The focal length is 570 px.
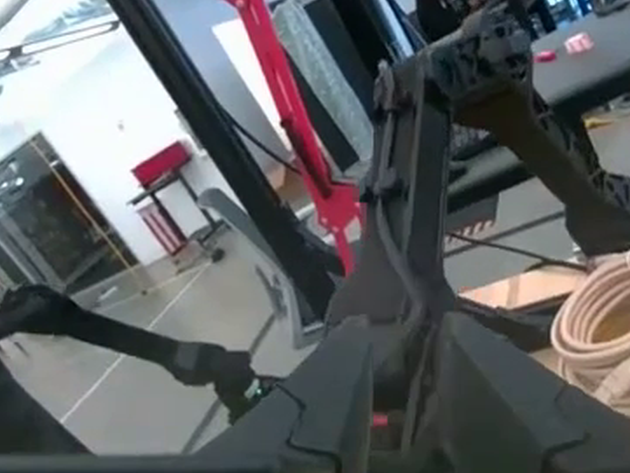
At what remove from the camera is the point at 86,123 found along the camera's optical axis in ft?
18.363

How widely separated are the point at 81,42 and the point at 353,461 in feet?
19.916

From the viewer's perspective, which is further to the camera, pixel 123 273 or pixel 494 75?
pixel 123 273

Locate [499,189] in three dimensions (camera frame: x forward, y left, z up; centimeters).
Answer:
(111.2, -37.3, 9.4)

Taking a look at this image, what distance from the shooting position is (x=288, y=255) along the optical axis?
2.345 ft

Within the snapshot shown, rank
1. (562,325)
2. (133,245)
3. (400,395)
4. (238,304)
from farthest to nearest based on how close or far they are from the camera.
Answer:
(133,245)
(238,304)
(562,325)
(400,395)

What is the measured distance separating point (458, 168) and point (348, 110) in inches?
185.77

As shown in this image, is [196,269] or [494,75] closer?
[494,75]

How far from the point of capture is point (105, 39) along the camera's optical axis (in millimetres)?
5494

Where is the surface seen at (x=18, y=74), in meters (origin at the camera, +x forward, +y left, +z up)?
(5.320, 2.684, 1.476)

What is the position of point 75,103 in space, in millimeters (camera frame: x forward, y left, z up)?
(5545, 2263, 1263)

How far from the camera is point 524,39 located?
39.4 centimetres

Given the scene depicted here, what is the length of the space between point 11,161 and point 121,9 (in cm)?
548.0

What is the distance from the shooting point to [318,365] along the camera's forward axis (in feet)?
0.260

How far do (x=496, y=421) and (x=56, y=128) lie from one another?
239.65 inches

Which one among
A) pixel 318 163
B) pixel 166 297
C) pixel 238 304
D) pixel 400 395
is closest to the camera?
pixel 400 395

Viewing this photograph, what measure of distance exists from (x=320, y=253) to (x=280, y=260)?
0.057 meters

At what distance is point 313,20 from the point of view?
5.702 metres

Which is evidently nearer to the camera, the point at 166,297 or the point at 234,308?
the point at 234,308

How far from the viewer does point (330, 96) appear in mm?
5664

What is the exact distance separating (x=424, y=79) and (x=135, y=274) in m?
5.870

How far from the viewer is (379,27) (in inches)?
222.10

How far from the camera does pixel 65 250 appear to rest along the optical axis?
221.17 inches
